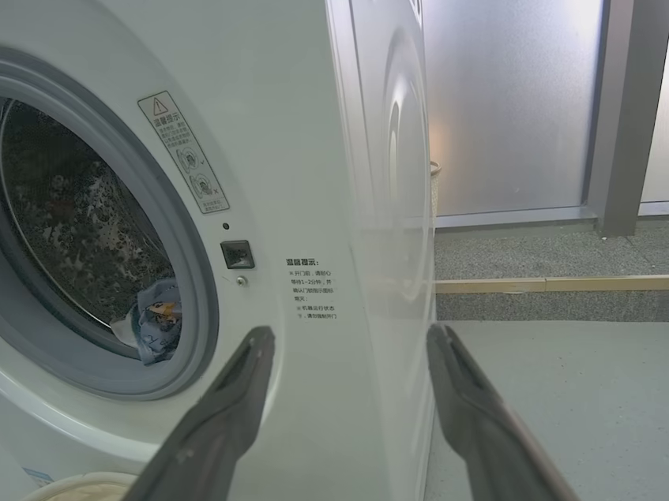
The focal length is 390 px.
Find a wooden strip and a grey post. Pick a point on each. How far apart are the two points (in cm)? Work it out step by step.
Wooden strip: pixel (637, 282), depth ~ 84.7 cm
Grey post: pixel (625, 117), depth ~ 88.8 cm
Gap in the image plane ~ 38.9 cm
Depth gap = 88.8 - 84.7 = 4.1 cm
Distance = sqrt(gap in the image plane**2 + depth gap**2) = sqrt(38.9**2 + 4.1**2) = 39.1 cm
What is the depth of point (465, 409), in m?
0.083
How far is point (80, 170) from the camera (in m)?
0.624
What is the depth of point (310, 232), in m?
0.252
